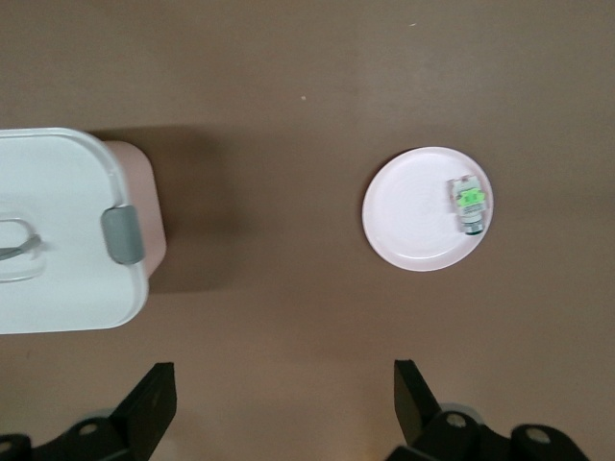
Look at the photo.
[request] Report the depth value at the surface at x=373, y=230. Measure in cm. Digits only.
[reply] 54.9
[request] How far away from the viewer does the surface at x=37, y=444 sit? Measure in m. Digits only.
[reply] 0.699
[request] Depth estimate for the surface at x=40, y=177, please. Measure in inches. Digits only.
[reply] 15.4
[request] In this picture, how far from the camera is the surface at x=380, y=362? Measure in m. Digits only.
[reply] 0.628
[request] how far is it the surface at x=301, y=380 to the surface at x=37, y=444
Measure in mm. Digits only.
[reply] 523
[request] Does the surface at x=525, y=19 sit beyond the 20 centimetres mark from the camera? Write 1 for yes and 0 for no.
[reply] 1
